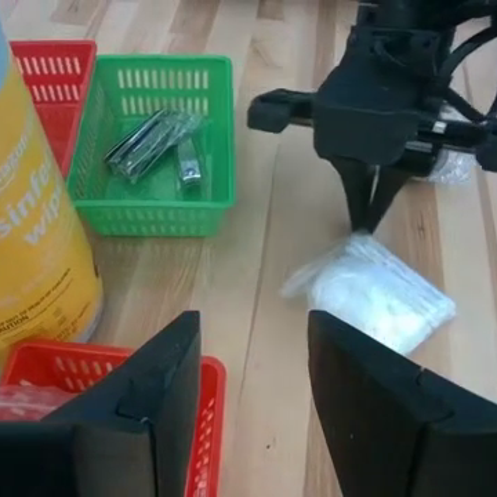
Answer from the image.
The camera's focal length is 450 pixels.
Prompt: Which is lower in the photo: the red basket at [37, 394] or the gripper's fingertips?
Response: the red basket at [37, 394]

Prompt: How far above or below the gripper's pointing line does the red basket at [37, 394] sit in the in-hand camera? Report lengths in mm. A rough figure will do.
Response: down by 93 millimetres

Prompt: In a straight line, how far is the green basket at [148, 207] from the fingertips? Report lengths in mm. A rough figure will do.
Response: approximately 194 millimetres

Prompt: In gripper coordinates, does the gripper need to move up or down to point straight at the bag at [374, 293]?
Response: down

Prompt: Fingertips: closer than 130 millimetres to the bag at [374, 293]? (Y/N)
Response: N

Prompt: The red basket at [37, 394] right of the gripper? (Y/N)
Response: N

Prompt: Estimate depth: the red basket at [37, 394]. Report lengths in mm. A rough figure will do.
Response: approximately 232 millimetres

